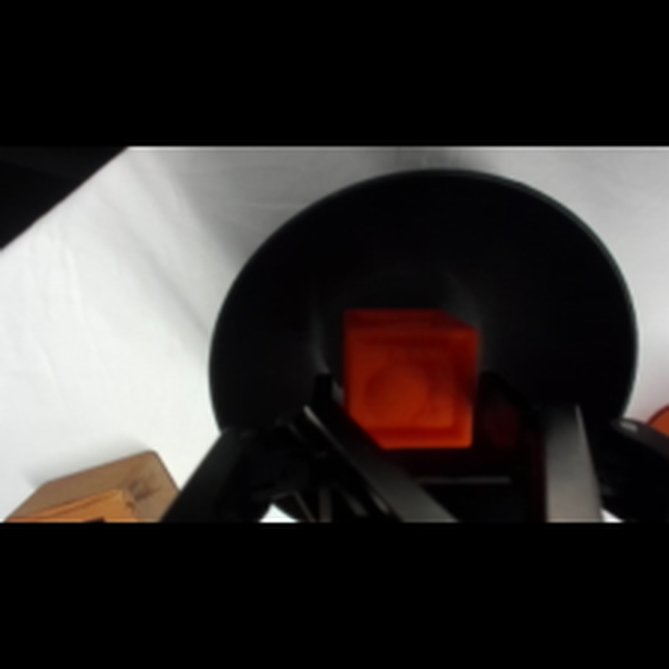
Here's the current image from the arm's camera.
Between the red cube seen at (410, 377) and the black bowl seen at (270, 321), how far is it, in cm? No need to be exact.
8 cm
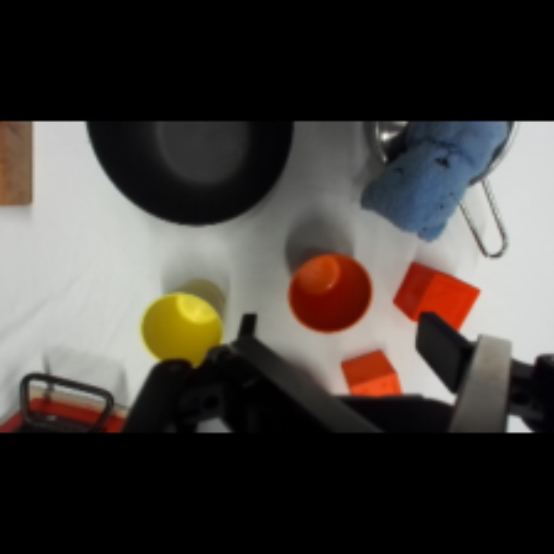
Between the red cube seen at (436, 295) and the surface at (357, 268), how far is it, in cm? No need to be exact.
10 cm
